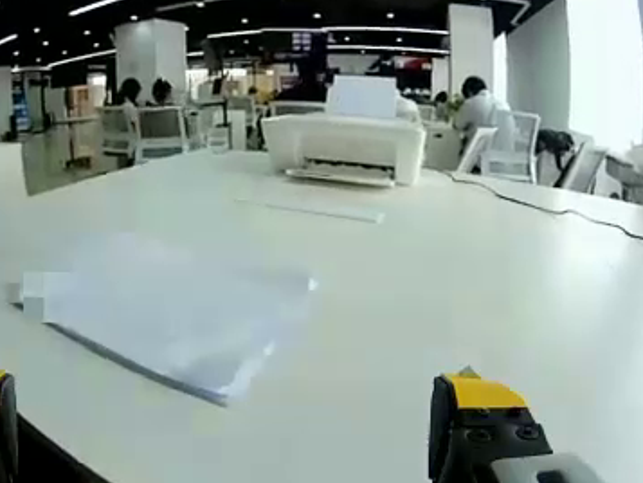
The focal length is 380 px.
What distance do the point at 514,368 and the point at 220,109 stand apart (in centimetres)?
389.4

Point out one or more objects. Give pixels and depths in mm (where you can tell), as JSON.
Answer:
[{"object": "table", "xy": [492, 294], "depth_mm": 430}, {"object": "cable", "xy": [582, 215]}, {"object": "white printer", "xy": [348, 152], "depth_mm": 954}]

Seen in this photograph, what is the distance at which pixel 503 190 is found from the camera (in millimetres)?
956

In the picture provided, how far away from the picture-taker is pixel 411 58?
5.41m

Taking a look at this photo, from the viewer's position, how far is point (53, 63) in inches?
157.78

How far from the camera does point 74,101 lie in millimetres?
4178

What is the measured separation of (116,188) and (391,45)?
5615mm

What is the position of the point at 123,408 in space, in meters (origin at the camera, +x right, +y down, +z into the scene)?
(-0.132, 0.124, 0.224)

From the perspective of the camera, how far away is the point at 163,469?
18.6cm

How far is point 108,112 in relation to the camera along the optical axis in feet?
10.76

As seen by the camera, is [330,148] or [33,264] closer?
[33,264]

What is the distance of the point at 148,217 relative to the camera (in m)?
0.61

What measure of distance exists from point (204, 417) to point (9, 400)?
0.18 metres

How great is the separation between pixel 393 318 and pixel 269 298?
131 millimetres

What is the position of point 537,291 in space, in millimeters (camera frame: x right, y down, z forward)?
(290, 69, 439)

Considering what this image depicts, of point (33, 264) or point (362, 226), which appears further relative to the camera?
point (362, 226)

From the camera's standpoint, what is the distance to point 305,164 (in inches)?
38.97
